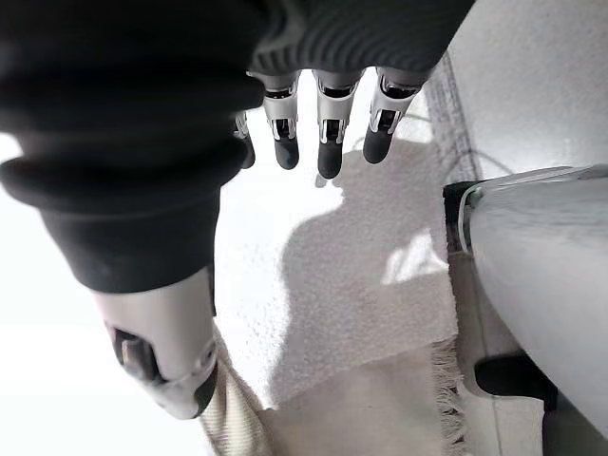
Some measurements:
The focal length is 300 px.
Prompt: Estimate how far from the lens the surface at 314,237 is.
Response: 35.9 cm

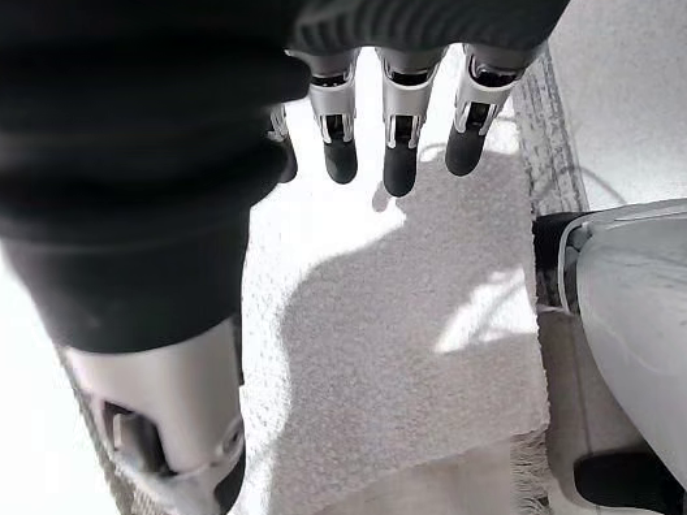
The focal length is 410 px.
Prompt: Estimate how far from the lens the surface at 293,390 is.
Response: 32.9 cm

